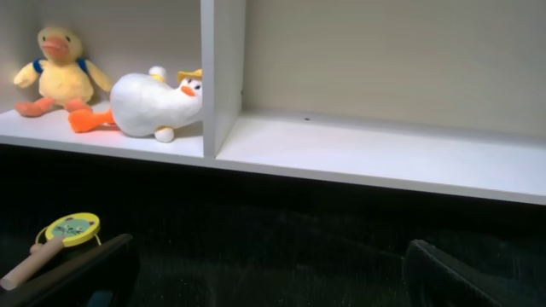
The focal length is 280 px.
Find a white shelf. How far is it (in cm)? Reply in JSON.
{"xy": [385, 153], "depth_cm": 36.7}
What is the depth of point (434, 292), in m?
0.080
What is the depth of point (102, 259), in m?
0.078
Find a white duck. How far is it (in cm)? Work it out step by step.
Pixel: (153, 101)
Opposite edges: (133, 136), (138, 73)
Apparent size = √((138 - 133)² + (136 - 73)²) = 63 px
Real size ≈ 7.4 cm
Depth = focal length × real size / apparent size = 280 × 7.4 / 63 = 32.9 cm
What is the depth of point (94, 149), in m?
0.313
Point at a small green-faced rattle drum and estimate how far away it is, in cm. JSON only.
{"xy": [58, 236], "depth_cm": 28.5}
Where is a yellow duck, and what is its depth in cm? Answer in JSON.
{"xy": [59, 59], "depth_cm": 37.6}
